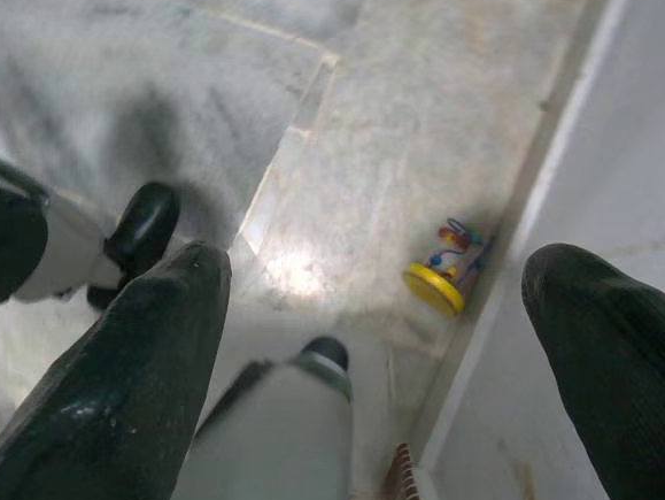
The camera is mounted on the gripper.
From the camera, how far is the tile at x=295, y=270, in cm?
It's about 64.1cm away.

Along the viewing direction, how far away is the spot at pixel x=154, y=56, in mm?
Somewhere near 645mm.

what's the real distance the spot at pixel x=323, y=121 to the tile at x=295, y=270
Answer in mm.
209mm or so.

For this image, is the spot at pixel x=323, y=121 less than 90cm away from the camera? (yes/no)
Yes

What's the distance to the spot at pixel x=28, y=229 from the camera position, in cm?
That's 33.3cm.

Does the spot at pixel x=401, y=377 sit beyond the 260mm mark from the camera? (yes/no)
Yes

